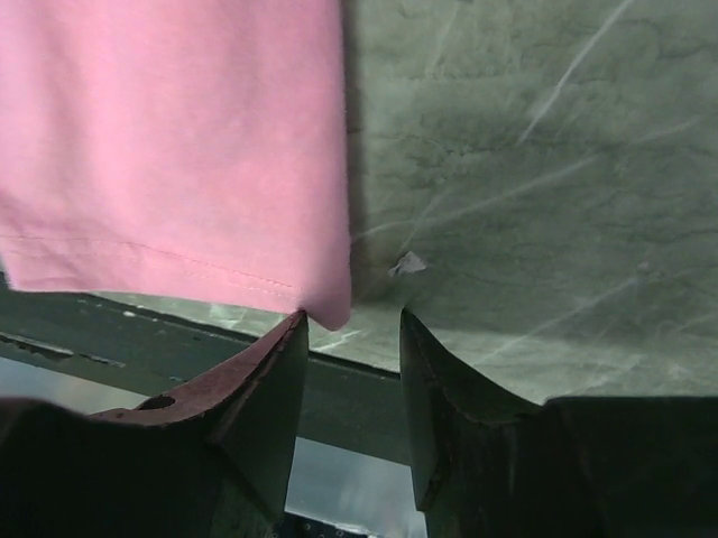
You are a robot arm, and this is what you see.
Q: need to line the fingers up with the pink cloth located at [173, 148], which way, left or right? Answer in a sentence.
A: To line up with the pink cloth, the gripper must shift left.
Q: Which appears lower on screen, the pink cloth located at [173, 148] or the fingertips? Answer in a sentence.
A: The fingertips are lower in the picture.
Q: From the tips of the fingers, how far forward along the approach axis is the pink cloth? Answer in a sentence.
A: Moving straight along its axis, the tool tip reaches the level of the pink cloth after 0.007m.
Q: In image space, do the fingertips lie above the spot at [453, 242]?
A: No.
